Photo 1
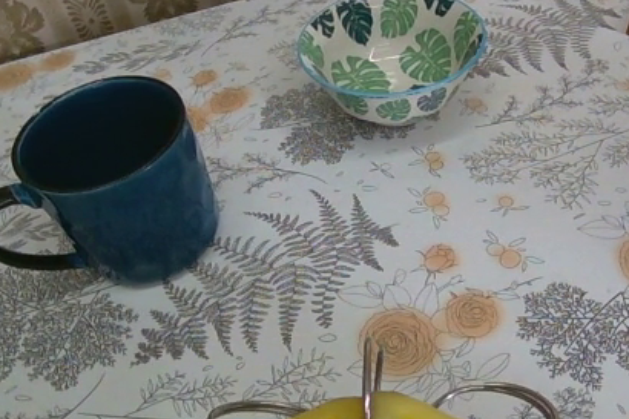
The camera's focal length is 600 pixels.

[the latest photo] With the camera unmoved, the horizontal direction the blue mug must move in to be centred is right.
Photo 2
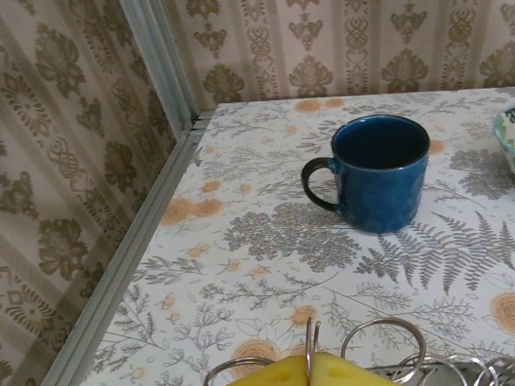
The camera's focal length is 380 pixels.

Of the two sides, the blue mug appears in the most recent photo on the right.
